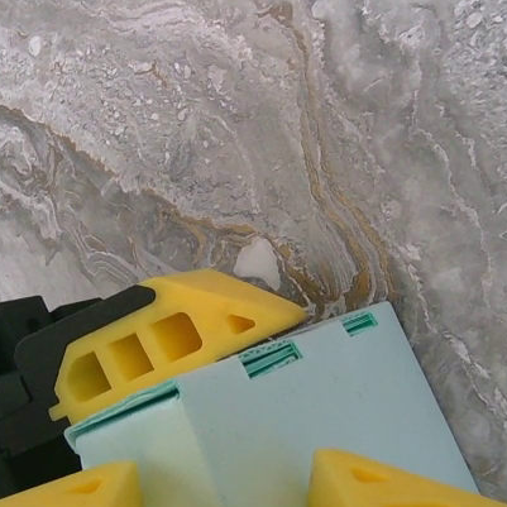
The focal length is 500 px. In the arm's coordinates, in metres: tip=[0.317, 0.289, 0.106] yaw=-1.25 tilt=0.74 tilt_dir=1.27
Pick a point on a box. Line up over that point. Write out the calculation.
Box: at (344, 393)
Where the gripper would land: (224, 479)
Gap right in the picture ~ 0.007 m
Gap up in the picture ~ 0.008 m
Picture right, in the arm's axes = (cos(yaw), sin(yaw)) = (cos(-1.25), sin(-1.25)) = (0.315, -0.949)
Picture up, in the arm's axes = (-sin(yaw), cos(yaw)) = (0.949, 0.315)
Move = gap right * picture right + gap up * picture up = 0.007 * (0.315, -0.949) + 0.008 * (0.949, 0.315) = (0.010, -0.004) m
Target = tip + move = (0.317, 0.289) + (0.010, -0.004) = (0.327, 0.285) m
Distance to move = sqrt(0.010**2 + (-0.004)**2) = 0.011 m
Lined up already (within 0.02 m)? 0.011 < 0.02, so yes
